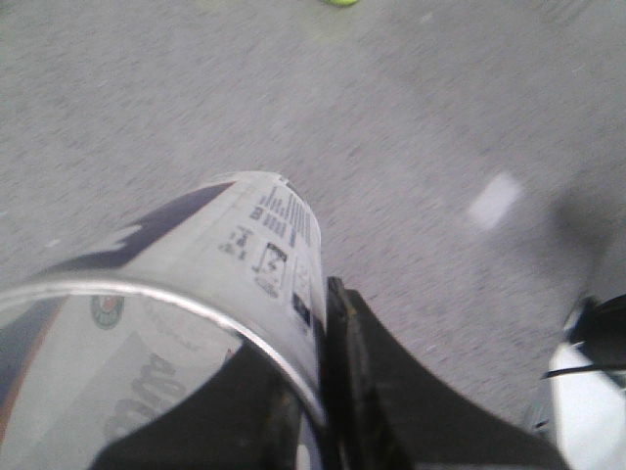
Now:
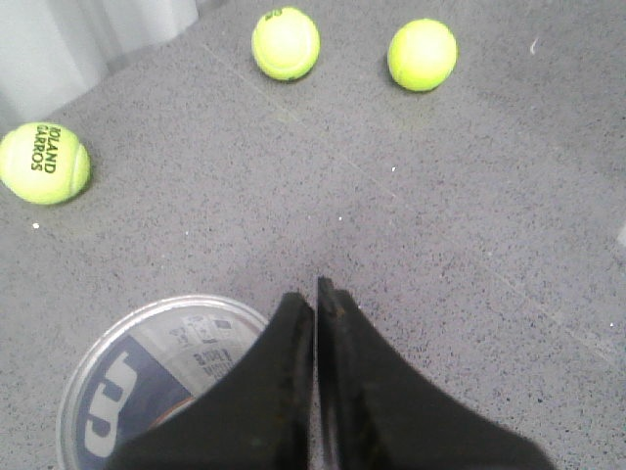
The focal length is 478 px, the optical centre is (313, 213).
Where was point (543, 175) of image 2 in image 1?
[433, 95]
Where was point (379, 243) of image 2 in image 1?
[292, 127]
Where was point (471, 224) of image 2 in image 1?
[373, 124]
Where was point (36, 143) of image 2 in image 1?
out of view
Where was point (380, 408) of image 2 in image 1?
on the gripper
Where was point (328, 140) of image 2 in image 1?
[251, 28]
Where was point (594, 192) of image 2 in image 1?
[470, 115]
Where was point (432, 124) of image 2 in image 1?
[348, 35]
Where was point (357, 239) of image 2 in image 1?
[273, 121]
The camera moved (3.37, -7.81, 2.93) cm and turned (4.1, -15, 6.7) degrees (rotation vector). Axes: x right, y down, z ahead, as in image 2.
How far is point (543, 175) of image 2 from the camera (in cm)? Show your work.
Match in image 1: (433, 95)
Lens distortion: small
Corrected for the turn = (433, 95) rotated by (-4.1, 15, -6.7) degrees = (560, 99)
Disparity in y = 99 − 175 = -76 px
Pixels from centre = 99 − 213 = -114 px
Depth = (focal length × move down − pixels from centre × move ahead) / disparity = (478 × (-7.81) − (-114) × 2.93) / (-76) = (-3733.18 − (-334.02)) / (-76) = -3399.16 / (-76) = 44.7 cm
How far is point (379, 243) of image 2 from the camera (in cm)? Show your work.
Match in image 1: (292, 127)
Lens distortion: small
Corrected for the turn = (292, 127) rotated by (-4.1, 15, -6.7) degrees = (410, 156)
Disparity in y = 156 − 243 = -87 px
Pixels from centre = 156 − 213 = -57 px
Depth = (focal length × move down − pixels from centre × move ahead) / disparity = (478 × (-7.81) − (-57) × 2.93) / (-87) = (-3733.18 − (-167.01)) / (-87) = -3566.17 / (-87) = 41.0 cm
